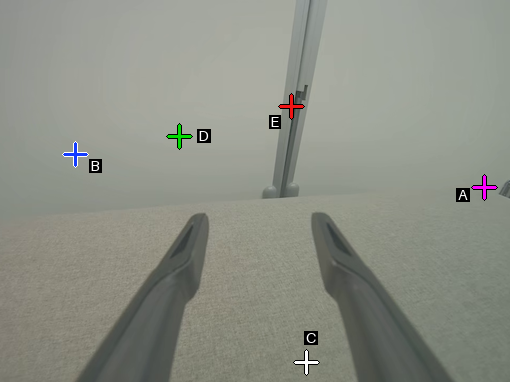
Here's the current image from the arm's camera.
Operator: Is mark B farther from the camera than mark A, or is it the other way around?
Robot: mark A
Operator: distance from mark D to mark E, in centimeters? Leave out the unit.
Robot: 27.7
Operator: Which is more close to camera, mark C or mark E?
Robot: mark C
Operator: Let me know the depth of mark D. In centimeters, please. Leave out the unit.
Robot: 60.4
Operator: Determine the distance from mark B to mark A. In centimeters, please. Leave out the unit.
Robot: 134.3
